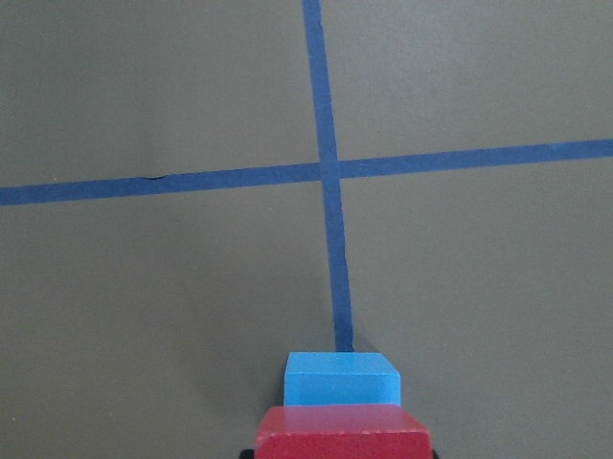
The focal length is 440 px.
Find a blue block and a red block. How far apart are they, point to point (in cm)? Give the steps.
Blue block: pixel (342, 378), depth ≈ 18.6 cm
Red block: pixel (342, 431), depth ≈ 13.7 cm
Difference across the image ≈ 0.4 cm
Depth difference = 18.6 - 13.7 = 4.9 cm
Total distance = √(difference across the image² + depth difference²) = √(0.4² + 4.9²) = 4.9 cm
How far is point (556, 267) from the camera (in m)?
0.239
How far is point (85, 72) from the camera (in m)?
0.248
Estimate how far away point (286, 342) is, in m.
0.235
